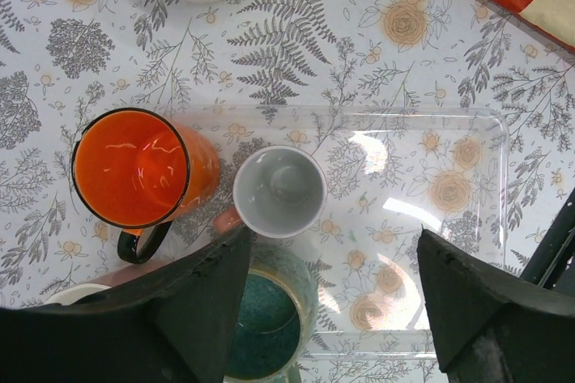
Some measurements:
[request] If the robot exchanged the positions of the teal cup at (278, 305) and the salmon mug at (145, 172), would the salmon mug at (145, 172) appear on the left or right of the teal cup at (278, 305)?
[A] left
[B] right
[reply] [B]
[request] If the robot exchanged the positions of the salmon mug at (145, 172) and the teal cup at (278, 305), would the teal cup at (278, 305) appear on the left or right of the salmon mug at (145, 172)?
[A] right
[B] left
[reply] [B]
[request] Cutting away the image from the top down, is the teal cup at (278, 305) gone before the salmon mug at (145, 172)?
[A] yes
[B] no
[reply] [B]
